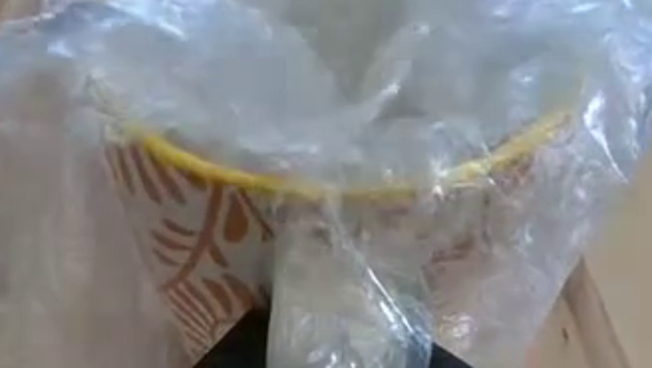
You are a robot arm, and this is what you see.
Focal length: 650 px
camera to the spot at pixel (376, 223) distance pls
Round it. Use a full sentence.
The distance between the lens and the spot at pixel (376, 223) is 0.09 m.

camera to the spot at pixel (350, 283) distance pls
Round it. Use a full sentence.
The distance between the lens and the spot at pixel (350, 283) is 0.08 m.

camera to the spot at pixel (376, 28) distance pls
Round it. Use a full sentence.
The distance between the lens and the spot at pixel (376, 28) is 0.12 m.

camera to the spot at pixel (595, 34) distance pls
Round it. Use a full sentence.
The distance between the lens and the spot at pixel (595, 34) is 0.11 m.

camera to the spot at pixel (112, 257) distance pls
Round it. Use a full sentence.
The distance between the lens and the spot at pixel (112, 257) is 0.20 m.

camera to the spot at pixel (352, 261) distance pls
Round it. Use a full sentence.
The distance between the lens and the spot at pixel (352, 261) is 0.09 m.

